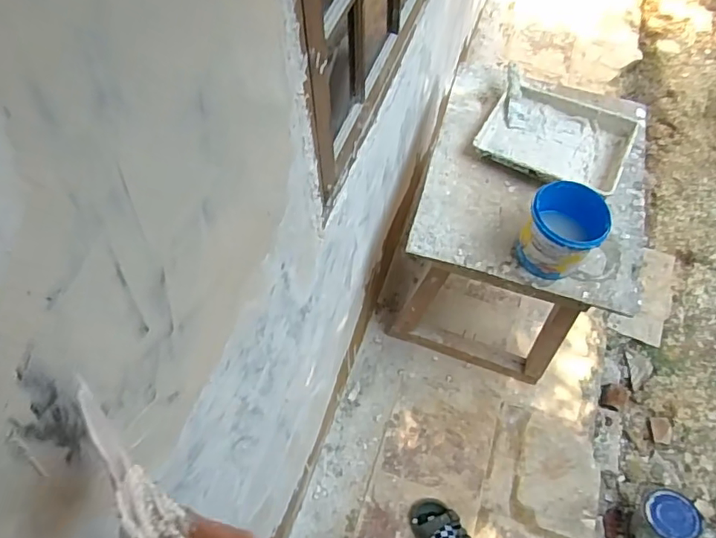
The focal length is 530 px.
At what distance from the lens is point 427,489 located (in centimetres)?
143.6

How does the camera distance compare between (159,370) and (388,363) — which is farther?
(388,363)

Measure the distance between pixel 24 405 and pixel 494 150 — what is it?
1.173 meters

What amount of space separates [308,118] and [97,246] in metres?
0.399

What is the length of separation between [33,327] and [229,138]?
243 millimetres

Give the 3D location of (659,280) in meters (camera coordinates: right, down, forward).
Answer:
(1.151, 0.043, 1.949)

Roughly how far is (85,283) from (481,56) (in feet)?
7.438

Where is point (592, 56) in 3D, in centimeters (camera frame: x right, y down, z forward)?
(109.5, -98.8, 241.7)

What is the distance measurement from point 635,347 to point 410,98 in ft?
3.972

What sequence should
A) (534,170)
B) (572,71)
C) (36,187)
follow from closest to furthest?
(36,187) < (534,170) < (572,71)

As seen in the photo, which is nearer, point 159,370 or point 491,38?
point 159,370

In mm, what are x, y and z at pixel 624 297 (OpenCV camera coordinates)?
(599, 63, 1151)

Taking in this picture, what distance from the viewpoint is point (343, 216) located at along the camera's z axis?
1.018 m

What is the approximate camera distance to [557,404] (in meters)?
1.560

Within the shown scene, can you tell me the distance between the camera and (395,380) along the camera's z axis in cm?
157.4

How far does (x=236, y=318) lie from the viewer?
662mm

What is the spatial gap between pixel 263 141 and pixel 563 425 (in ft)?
4.365

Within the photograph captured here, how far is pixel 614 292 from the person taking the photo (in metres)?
1.161

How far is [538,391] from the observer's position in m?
1.573

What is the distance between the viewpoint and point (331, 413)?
1445 millimetres

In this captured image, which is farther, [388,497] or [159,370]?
[388,497]

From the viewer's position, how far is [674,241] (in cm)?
202.8

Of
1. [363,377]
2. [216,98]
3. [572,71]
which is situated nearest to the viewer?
[216,98]
